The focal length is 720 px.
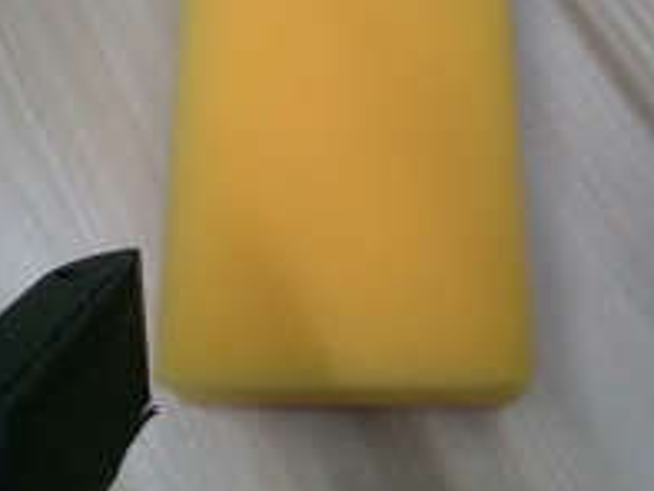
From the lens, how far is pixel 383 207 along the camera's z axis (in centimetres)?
13.9

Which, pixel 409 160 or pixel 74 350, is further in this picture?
pixel 409 160

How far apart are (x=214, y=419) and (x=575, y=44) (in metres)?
0.124

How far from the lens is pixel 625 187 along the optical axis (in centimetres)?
16.5

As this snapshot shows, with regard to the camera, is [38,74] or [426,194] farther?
[38,74]

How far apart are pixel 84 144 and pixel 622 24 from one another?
0.136 m

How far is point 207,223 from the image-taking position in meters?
0.141

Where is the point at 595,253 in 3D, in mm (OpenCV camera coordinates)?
(61, 2, 162)

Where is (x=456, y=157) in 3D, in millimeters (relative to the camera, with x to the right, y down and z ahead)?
(25, -17, 140)

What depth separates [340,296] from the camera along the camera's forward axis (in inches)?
5.31

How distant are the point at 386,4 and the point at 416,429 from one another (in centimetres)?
9.0

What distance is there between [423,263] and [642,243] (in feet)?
0.197

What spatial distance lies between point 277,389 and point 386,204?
1.60 inches

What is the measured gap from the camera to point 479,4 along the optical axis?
14.8 centimetres

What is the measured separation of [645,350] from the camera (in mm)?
156

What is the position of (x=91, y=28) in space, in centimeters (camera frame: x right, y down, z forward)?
(-6.1, -5.6, 18.7)

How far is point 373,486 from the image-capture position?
152mm

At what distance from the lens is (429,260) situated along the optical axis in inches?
5.32

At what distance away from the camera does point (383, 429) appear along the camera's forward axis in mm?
155

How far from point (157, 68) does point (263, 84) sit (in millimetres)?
48

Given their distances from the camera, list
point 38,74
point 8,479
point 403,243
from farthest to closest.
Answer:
1. point 38,74
2. point 403,243
3. point 8,479

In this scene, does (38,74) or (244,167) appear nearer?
(244,167)

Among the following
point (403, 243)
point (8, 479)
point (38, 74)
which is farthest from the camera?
point (38, 74)
